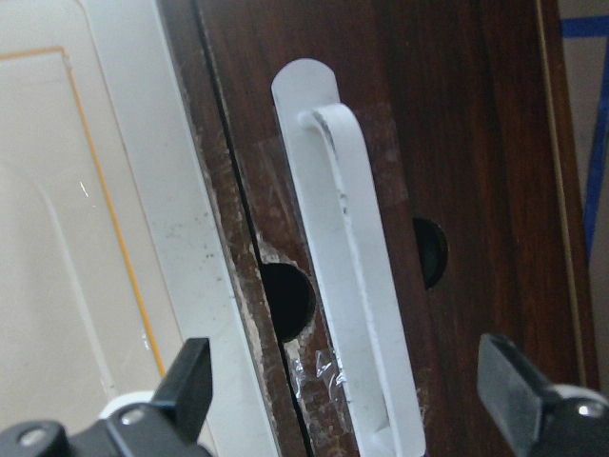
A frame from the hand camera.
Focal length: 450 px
From the lens, the point at [152, 266] is about 19 cm away.
The distance between the lens and the point at [254, 216] is 19 cm.
Of the point at [536, 440] and the point at [390, 351], the camera is farther from the point at [390, 351].
The actual distance between the point at [152, 266] and the point at [254, 216] is close to 5 cm.
